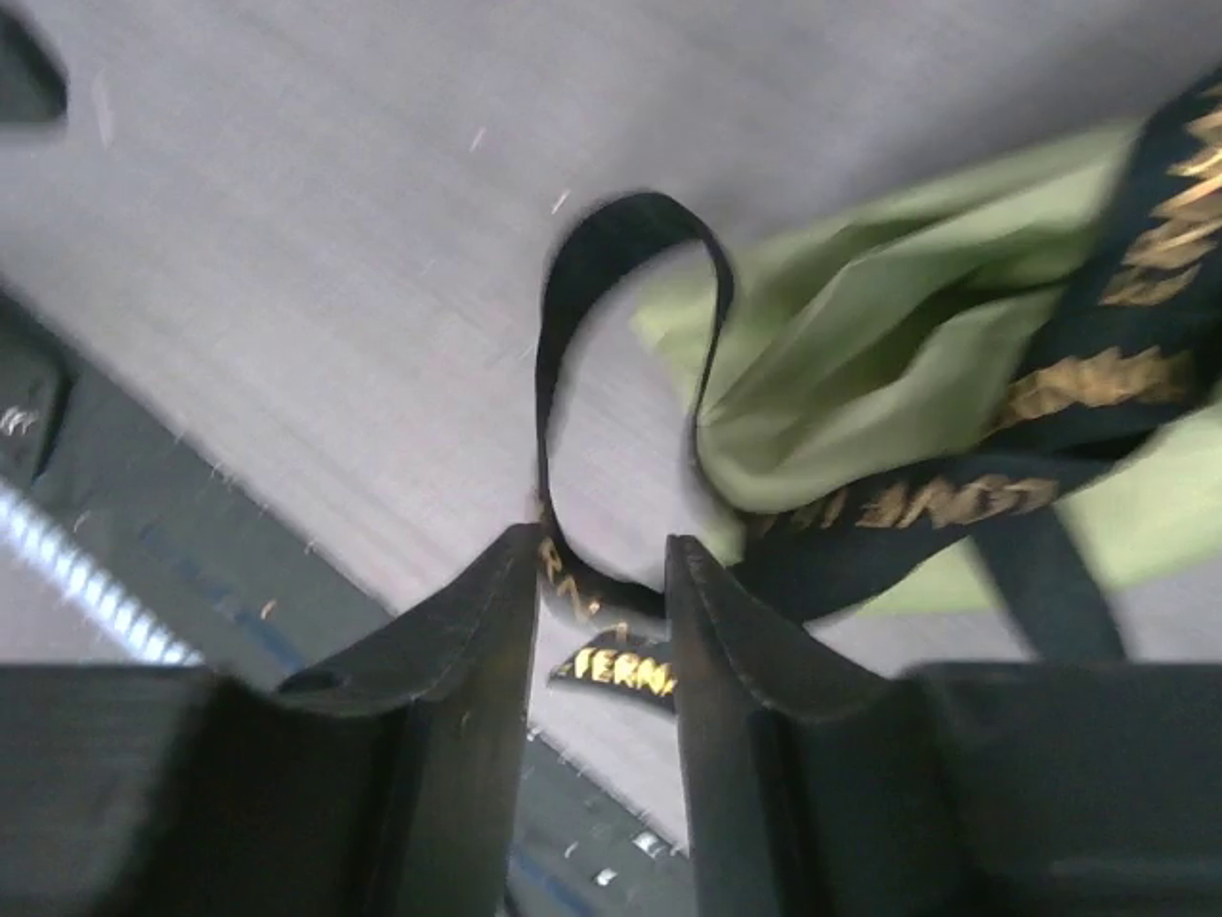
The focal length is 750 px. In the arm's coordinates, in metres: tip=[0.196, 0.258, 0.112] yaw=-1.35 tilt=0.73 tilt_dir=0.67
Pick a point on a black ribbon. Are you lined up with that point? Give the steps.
Black ribbon: pixel (1127, 354)
Where the gripper would land, going straight down: (714, 451)
Error right in the picture ≈ 0.092 m
Error up in the picture ≈ 0.039 m
Picture right, in the arm's axes = (cos(yaw), sin(yaw)) = (cos(-1.35), sin(-1.35)) = (0.219, -0.976)
Picture up, in the arm's axes = (-sin(yaw), cos(yaw)) = (0.976, 0.219)
Move = error right × picture right + error up × picture up = 0.092 × (0.219, -0.976) + 0.039 × (0.976, 0.219) = (0.058, -0.081) m
Goal = tip + move = (0.196, 0.258) + (0.058, -0.081) = (0.254, 0.177) m
Length of the move = √(0.058² + (-0.081)²) = 0.100 m
Lined up (within 0.02 m)? 0.100 ≥ 0.02, so no
